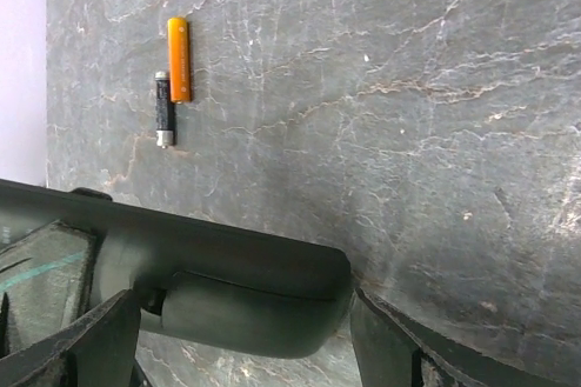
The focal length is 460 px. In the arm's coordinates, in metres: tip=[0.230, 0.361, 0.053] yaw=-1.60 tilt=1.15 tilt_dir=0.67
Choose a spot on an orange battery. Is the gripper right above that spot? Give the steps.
Orange battery: at (177, 25)
Going straight down, the gripper lands at: (242, 300)
Gap right in the image ≈ -0.106 m
Gap up in the image ≈ 0.123 m
Image right, in the arm's axes = (cos(yaw), sin(yaw)) = (cos(-1.60), sin(-1.60)) = (-0.029, -1.000)
Image up, in the arm's axes = (-sin(yaw), cos(yaw)) = (1.000, -0.029)
Move = gap right × image right + gap up × image up = -0.106 × (-0.029, -1.000) + 0.123 × (1.000, -0.029) = (0.126, 0.102) m
Target = tip + move = (0.230, 0.361) + (0.126, 0.102) = (0.356, 0.463) m
Length of the move = √(0.126² + 0.102²) = 0.162 m
Lined up (within 0.02 m)? 0.162 ≥ 0.02, so no
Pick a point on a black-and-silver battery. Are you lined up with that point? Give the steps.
Black-and-silver battery: at (164, 107)
Going straight down, the gripper lands at: (242, 300)
Gap right in the image ≈ -0.129 m
Gap up in the image ≈ 0.084 m
Image right, in the arm's axes = (cos(yaw), sin(yaw)) = (cos(-1.60), sin(-1.60)) = (-0.029, -1.000)
Image up, in the arm's axes = (-sin(yaw), cos(yaw)) = (1.000, -0.029)
Move = gap right × image right + gap up × image up = -0.129 × (-0.029, -1.000) + 0.084 × (1.000, -0.029) = (0.088, 0.127) m
Target = tip + move = (0.230, 0.361) + (0.088, 0.127) = (0.318, 0.488) m
Length of the move = √(0.088² + 0.127²) = 0.155 m
Lined up (within 0.02 m)? 0.155 ≥ 0.02, so no
